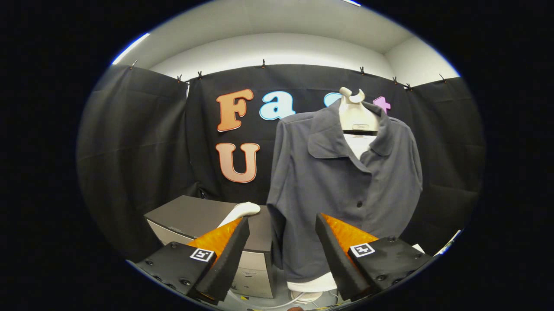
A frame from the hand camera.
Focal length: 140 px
What is the depth value of the spot at [327, 103]? Use millimetres. Roughly is fine.

Estimated at 885 millimeters.

The grey cabinet at [194, 215] is how far from the camera? Use millimetres. Roughly is fine.

Around 432 millimeters.

State how much farther from the camera the spot at [257, 155] is than the spot at [388, 142]. Use millimetres. Roughly is fine.

Around 680 millimeters, I think.

Is it more than 700 millimeters from the camera to the white stand at [357, 116]? True or false?

False.

Please report the distance between the lens and the spot at [347, 90]. Use millimetres. Roughly is fine.

Somewhere near 298 millimeters.

